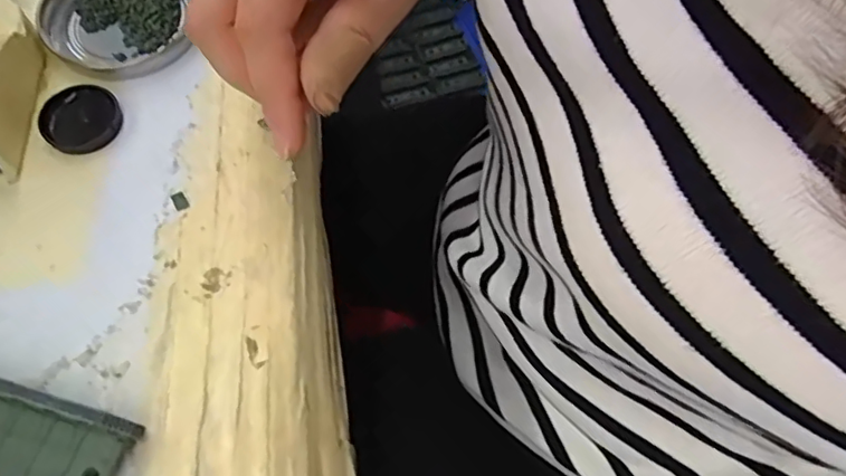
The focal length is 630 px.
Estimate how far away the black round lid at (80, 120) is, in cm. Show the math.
Edge pixels: (37, 120), (123, 120)
Physical span ≈ 4.0 cm
Span in pixels = 123 - 37 = 86 px
Distance from the camera = focal length × physical span / span in pixels = 630 × 4.0 / 86 = 29.3 cm
